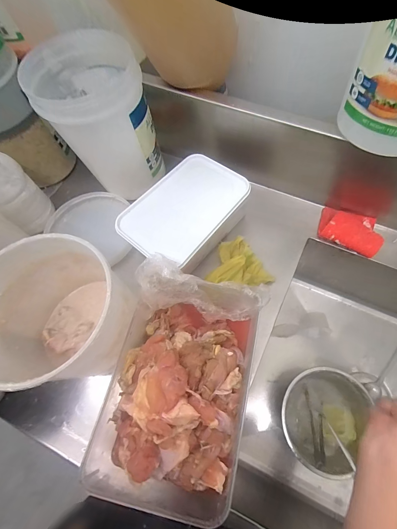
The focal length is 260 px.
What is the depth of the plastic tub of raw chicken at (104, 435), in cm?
34.2
